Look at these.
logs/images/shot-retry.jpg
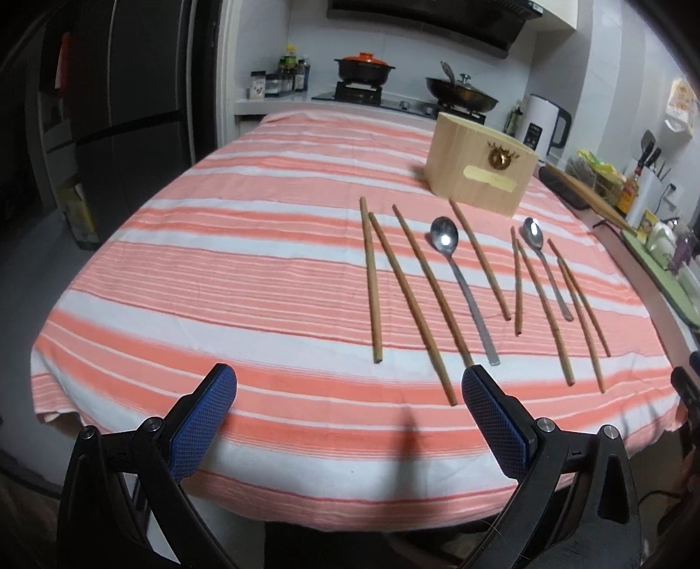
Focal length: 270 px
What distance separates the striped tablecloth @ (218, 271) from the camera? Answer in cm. 21.8 centimeters.
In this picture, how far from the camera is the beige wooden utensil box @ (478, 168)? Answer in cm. 34.0 centimeters.
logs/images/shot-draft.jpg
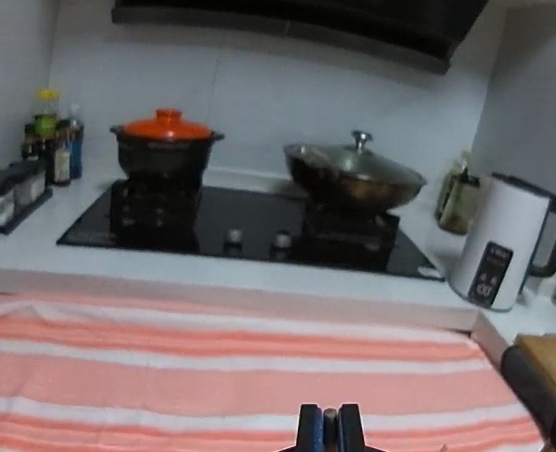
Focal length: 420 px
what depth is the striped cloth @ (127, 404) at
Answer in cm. 44.2 centimeters.
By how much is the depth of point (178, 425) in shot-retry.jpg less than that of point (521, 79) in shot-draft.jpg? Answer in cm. 90.3 centimeters.
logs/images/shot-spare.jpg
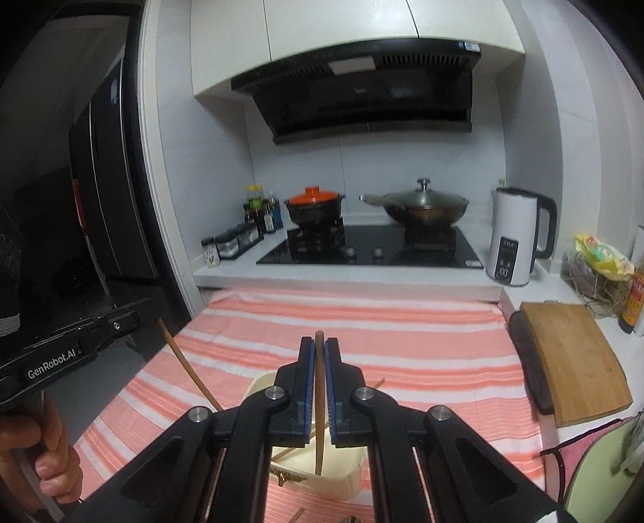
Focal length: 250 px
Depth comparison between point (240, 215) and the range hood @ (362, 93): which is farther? Point (240, 215).
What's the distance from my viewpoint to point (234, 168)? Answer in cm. 106.4 centimeters.
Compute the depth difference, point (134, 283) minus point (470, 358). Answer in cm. 59.7 centimeters.
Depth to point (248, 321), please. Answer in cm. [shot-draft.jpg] 62.6 centimeters.
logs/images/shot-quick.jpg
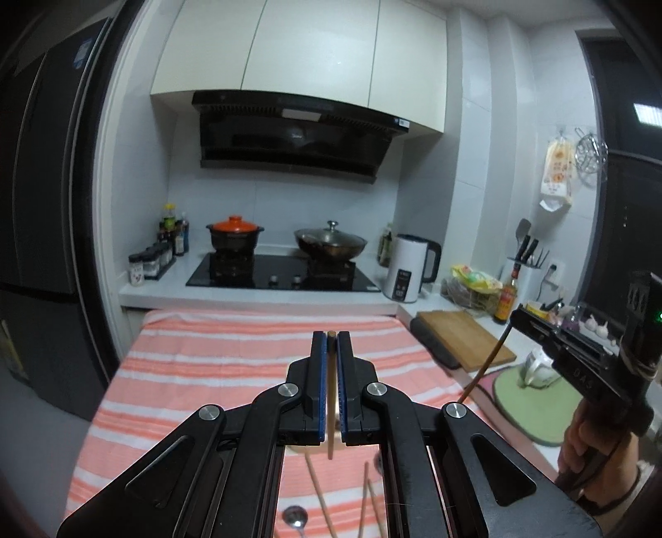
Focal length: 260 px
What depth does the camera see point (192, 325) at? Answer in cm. 68.4 centimeters.
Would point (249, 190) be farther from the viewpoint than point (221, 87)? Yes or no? Yes.
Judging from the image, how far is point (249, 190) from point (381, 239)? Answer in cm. 78.0 centimeters.
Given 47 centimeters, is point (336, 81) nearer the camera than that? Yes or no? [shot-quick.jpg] No.
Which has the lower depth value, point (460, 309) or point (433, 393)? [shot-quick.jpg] Point (433, 393).
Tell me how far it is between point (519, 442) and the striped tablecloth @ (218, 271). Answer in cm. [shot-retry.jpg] 23.6 centimeters.
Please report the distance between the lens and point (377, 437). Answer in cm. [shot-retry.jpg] 13.8 centimeters.
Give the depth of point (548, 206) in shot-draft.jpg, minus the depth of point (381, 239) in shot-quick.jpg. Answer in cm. -79.3 centimeters.
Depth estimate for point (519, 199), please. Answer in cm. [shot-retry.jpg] 36.5 centimeters.
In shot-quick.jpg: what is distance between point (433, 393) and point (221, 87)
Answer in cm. 120.2 centimeters.
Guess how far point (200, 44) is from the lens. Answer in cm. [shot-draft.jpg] 104.5 centimeters.
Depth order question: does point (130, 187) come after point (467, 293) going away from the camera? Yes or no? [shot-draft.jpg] Yes.
